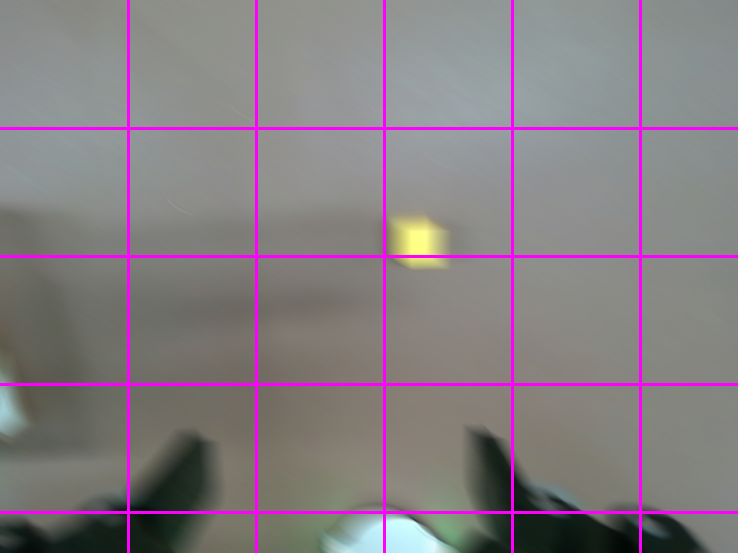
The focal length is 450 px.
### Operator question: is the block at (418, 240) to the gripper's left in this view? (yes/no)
no

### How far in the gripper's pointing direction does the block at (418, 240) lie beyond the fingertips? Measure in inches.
15.7 inches

